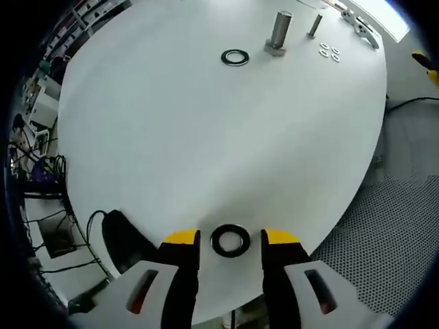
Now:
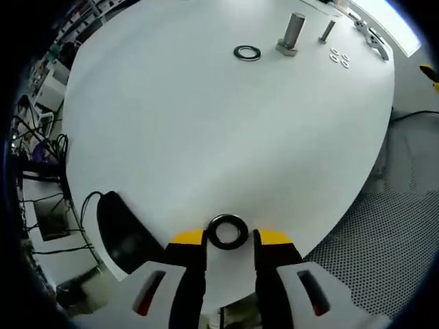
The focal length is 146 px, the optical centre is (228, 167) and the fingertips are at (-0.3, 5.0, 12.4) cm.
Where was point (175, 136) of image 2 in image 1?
[170, 149]
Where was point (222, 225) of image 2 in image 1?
[224, 235]
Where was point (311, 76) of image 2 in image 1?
[301, 75]
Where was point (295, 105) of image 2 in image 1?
[288, 107]
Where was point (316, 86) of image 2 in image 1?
[308, 85]
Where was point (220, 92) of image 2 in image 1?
[211, 101]
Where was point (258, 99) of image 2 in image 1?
[250, 105]
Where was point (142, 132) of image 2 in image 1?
[137, 148]
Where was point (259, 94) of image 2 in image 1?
[251, 99]
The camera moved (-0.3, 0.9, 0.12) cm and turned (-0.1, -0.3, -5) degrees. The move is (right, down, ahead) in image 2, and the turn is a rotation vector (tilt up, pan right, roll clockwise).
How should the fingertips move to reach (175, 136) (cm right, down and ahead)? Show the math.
In image 1: (170, 149)
Lens distortion: small
With the camera's turn undone = (170, 149) rotated by (0.1, 0.3, 5) degrees = (173, 144)
Shift in y = 144 - 136 = 8 px, too small to triangulate
Estimated depth ~ 13.5 cm
Right of the camera ~ -5.1 cm
Down from the camera ~ -3.1 cm
Offset = (right, down, depth) - fingertips = (-5.1, -3.1, 13.5) - (-0.3, 5.0, 12.4) = (-4.8, -8.1, 1.1) cm
Would closing now pinch that exact spot? no
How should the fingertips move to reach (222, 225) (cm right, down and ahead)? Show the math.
In image 1: (224, 235)
Lens distortion: small
With the camera's turn undone = (224, 235) rotated by (0.1, 0.3, 5) degrees = (219, 234)
Shift in y = 234 - 225 = 9 px, too small to triangulate
Estimated depth ~ 12.6 cm
Right of the camera ~ -0.6 cm
Down from the camera ~ 5.4 cm
Offset = (right, down, depth) - fingertips = (-0.6, 5.4, 12.6) - (-0.3, 5.0, 12.4) = (-0.3, 0.4, 0.2) cm
Would closing now pinch that exact spot? yes
